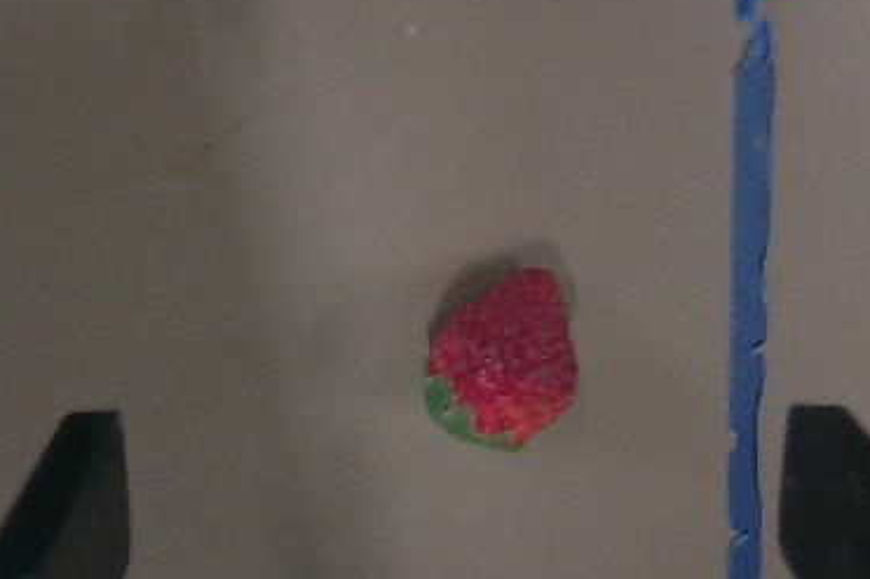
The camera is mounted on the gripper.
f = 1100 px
Tool tip moves 3 centimeters along its heading. Still short of the small red strawberry seen at (503, 364) afterwards?
1. Yes
2. No
Answer: 1
How far to the side of the end effector does the small red strawberry seen at (503, 364) lie? Report lengths in cm.
Answer: 1.4 centimeters to the right.
